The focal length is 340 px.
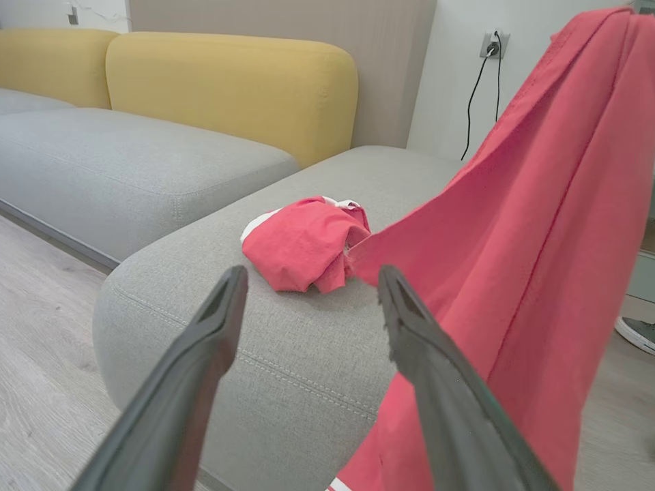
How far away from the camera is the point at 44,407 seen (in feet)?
2.048

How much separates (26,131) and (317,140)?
3.108 ft

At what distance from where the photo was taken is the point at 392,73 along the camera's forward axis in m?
1.218

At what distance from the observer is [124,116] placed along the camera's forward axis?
4.221ft

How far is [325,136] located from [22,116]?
1138mm

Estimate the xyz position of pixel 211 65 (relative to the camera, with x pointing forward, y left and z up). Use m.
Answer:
(1.219, 0.436, 0.681)

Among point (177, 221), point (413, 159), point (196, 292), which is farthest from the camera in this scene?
point (413, 159)

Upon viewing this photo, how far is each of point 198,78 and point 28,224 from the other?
80.4 cm

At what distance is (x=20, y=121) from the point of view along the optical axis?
110.8 cm

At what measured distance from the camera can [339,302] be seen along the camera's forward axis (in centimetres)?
42.8

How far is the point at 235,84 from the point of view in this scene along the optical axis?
119.8 cm

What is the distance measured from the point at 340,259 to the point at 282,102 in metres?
0.927

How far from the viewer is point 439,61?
1318 millimetres

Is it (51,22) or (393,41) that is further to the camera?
(51,22)

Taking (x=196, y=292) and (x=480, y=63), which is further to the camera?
(x=480, y=63)

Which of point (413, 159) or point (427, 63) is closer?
point (413, 159)

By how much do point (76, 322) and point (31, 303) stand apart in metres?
0.171

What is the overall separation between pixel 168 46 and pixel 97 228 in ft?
2.907

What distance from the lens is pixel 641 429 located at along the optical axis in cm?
72.8

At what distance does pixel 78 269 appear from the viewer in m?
0.997

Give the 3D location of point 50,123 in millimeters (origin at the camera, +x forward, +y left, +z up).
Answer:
(1089, 955, 419)

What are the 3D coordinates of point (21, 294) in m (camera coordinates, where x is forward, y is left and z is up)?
(0.880, 0.841, -0.135)

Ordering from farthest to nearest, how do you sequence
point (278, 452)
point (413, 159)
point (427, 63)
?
point (427, 63), point (413, 159), point (278, 452)
